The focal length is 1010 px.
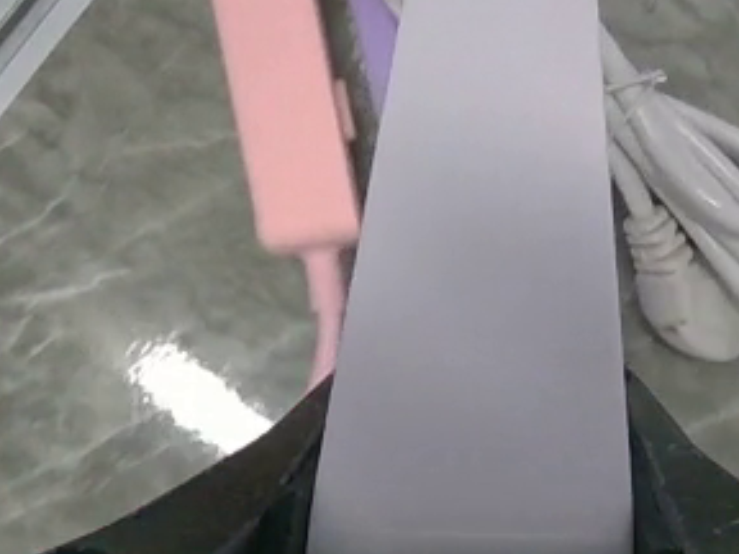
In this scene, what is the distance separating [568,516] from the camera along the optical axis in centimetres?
9.9

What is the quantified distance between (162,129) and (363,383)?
0.234 metres

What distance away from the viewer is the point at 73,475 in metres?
0.336

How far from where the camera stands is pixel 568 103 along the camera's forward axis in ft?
0.451

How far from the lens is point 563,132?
0.440 feet

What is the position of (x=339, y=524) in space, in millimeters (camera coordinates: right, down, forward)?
(-3, 24, 101)

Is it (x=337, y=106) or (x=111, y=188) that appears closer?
(x=337, y=106)

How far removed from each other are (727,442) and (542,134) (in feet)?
0.700

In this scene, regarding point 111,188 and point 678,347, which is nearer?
point 678,347

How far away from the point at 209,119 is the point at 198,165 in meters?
0.015

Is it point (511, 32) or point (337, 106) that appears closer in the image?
point (511, 32)

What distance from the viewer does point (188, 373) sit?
0.330m

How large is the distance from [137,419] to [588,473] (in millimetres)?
250

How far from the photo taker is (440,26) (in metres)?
0.149

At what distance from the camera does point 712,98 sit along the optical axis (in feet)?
1.010

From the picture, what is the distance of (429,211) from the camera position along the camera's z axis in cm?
12.7

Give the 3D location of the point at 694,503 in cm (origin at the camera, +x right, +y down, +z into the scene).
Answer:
(2.9, 2.1, 8.8)

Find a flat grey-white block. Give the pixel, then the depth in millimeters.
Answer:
(486, 209), 126 millimeters

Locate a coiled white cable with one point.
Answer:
(727, 216)
